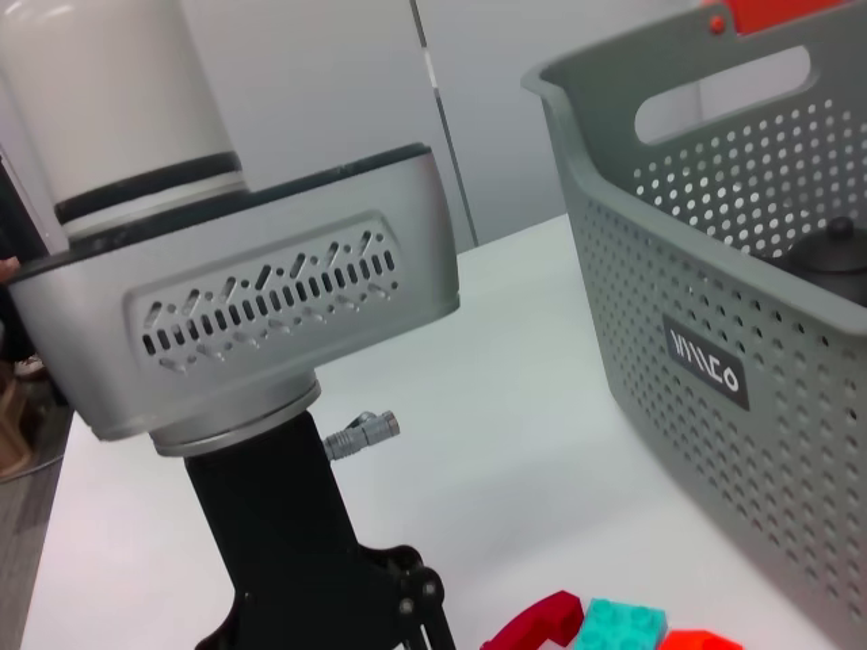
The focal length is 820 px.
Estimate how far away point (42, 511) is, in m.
1.962
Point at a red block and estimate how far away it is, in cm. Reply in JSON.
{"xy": [556, 619], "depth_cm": 34.2}
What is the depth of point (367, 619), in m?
0.262
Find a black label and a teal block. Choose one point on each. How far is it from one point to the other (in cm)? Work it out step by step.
Black label: at (706, 359), depth ≈ 31.0 cm
Teal block: at (615, 626), depth ≈ 33.5 cm
Difference in the image plane ≈ 11.3 cm
Depth difference = 33.5 - 31.0 = 2.5 cm
Total distance = sqrt(difference in the image plane^2 + depth difference^2) = sqrt(11.3^2 + 2.5^2) = 11.6 cm
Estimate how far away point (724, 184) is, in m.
0.474
